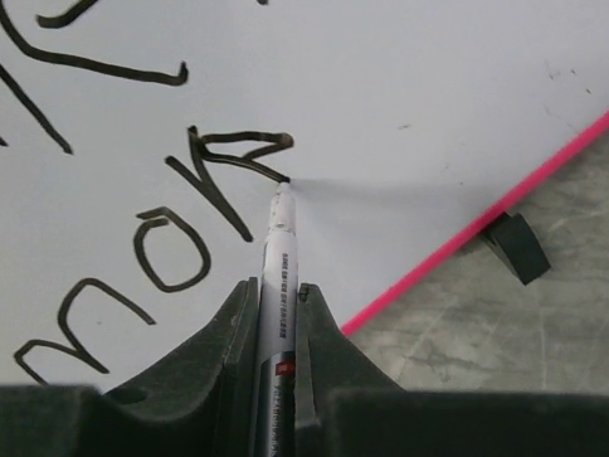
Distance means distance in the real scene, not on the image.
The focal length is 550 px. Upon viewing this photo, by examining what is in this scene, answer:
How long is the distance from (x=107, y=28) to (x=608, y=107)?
17.4cm

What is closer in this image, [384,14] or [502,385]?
[384,14]

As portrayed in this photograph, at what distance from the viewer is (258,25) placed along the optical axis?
15.8 cm

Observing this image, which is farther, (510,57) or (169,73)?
(510,57)

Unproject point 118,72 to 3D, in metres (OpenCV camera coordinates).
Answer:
(-0.054, -0.045, 0.157)

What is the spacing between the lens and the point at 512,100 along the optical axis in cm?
19.0

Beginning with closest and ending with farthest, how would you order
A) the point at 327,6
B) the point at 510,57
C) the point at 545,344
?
the point at 327,6
the point at 510,57
the point at 545,344

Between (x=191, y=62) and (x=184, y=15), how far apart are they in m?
0.013

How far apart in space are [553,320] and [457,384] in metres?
0.050

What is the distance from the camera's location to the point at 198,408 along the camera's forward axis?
2.61 inches

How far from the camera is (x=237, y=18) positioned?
0.155 metres

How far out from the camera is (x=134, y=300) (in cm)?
20.0

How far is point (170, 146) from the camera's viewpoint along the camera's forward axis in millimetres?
172

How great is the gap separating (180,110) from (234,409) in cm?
10.4

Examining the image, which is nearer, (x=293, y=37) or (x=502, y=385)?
(x=293, y=37)

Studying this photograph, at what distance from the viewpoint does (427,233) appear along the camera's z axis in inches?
8.33

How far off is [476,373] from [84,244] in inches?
6.64

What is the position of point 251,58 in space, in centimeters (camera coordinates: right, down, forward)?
(-1.6, -5.1, 16.2)

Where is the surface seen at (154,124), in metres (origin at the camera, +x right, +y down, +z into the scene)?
(-0.046, -0.032, 0.167)

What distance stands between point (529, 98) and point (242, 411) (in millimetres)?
150

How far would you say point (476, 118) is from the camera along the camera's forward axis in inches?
7.48

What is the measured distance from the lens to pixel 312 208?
0.194 meters

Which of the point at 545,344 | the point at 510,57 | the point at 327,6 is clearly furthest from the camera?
the point at 545,344
